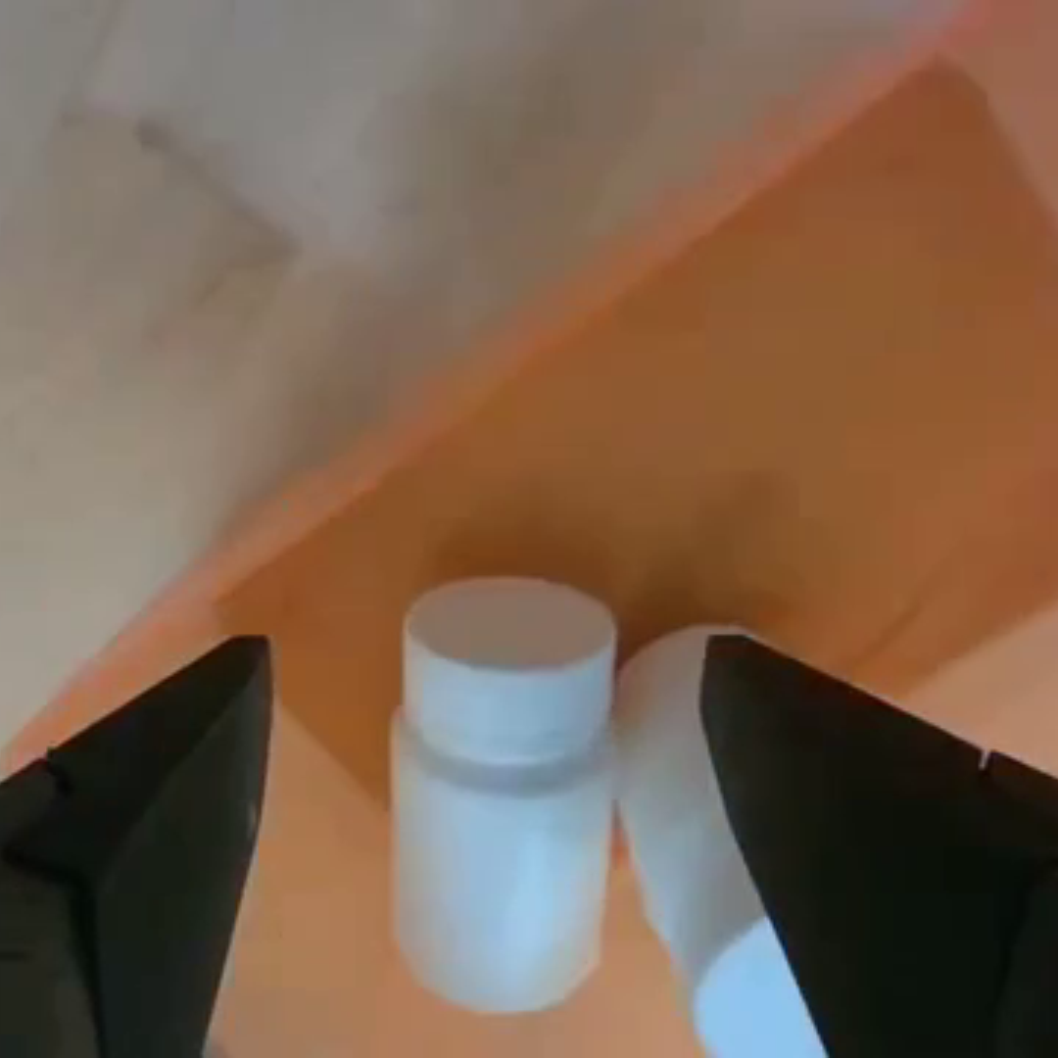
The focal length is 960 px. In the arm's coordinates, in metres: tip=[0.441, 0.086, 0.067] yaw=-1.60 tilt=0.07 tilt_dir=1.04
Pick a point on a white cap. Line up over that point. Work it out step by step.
White cap: at (512, 636)
Spot straight below the gripper: (494, 497)
Offset right in the picture ≈ 0.002 m
Offset up in the picture ≈ -0.013 m
Picture right, in the arm's axes = (cos(yaw), sin(yaw)) = (cos(-1.60), sin(-1.60)) = (-0.029, -1.000)
Picture up, in the arm's axes = (-sin(yaw), cos(yaw)) = (1.000, -0.029)
Move = offset right * picture right + offset up * picture up = 0.002 * (-0.029, -1.000) + (-0.013) * (1.000, -0.029) = (-0.013, -0.002) m
Target = tip + move = (0.441, 0.086) + (-0.013, -0.002) = (0.428, 0.084) m
Distance to move = sqrt((-0.013)^2 + (-0.002)^2) = 0.013 m
Lined up to begin with (within 0.02 m)? 0.013 < 0.02, so yes
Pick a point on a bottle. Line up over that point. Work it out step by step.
Bottle: at (498, 730)
Spot straight below the gripper: (494, 497)
Offset right in the picture ≈ 0.000 m
Offset up in the picture ≈ -0.025 m
Picture right, in the arm's axes = (cos(yaw), sin(yaw)) = (cos(-1.60), sin(-1.60)) = (-0.029, -1.000)
Picture up, in the arm's axes = (-sin(yaw), cos(yaw)) = (1.000, -0.029)
Move = offset right * picture right + offset up * picture up = 0.000 * (-0.029, -1.000) + (-0.025) * (1.000, -0.029) = (-0.025, 0.001) m
Target = tip + move = (0.441, 0.086) + (-0.025, 0.001) = (0.416, 0.087) m
Distance to move = sqrt((-0.025)^2 + 0.001^2) = 0.025 m
Lined up to begin with (within 0.02 m)? 0.025 >= 0.02, so no
